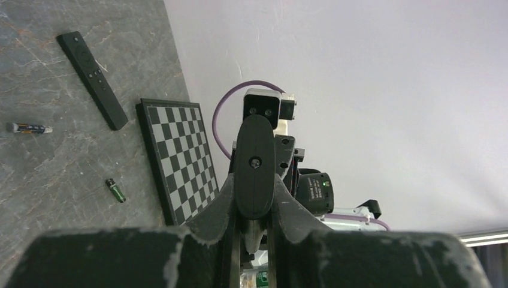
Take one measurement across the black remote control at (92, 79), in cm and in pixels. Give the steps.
Physical size ≈ 3.5 cm
Edge pixels: (84, 85), (103, 73)
Size in pixels = √((103 - 84)² + (85 - 73)²) = 22 px
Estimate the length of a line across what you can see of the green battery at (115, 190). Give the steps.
Physical size ≈ 4.2 cm
Edge pixels: (107, 179), (123, 201)
Size in pixels = √((123 - 107)² + (201 - 179)²) = 27 px
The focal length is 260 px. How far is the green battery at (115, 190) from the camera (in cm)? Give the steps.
Depth = focal length · physical size / size in pixels = 260 · 4.2 / 27 = 40.4 cm
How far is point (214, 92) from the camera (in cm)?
80.2
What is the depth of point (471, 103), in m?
0.741
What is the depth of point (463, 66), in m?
0.724
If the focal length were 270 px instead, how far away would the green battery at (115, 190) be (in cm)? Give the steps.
Depth = focal length · physical size / size in pixels = 270 · 4.2 / 27 = 42.0 cm
